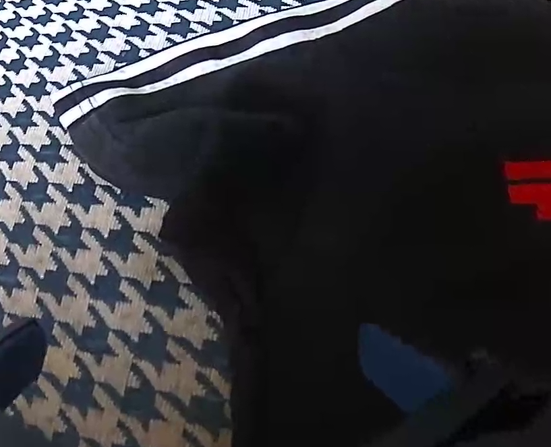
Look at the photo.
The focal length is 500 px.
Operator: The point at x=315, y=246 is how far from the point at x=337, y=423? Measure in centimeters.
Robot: 6.4 centimeters
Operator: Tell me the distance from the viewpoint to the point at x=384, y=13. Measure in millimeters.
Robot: 237 millimeters
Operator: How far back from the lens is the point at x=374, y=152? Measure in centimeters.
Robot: 20.2 centimeters
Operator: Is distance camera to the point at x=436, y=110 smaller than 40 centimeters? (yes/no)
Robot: Yes
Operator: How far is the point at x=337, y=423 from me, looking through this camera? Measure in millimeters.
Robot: 156 millimeters
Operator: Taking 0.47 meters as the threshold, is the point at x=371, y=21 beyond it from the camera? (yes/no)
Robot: No
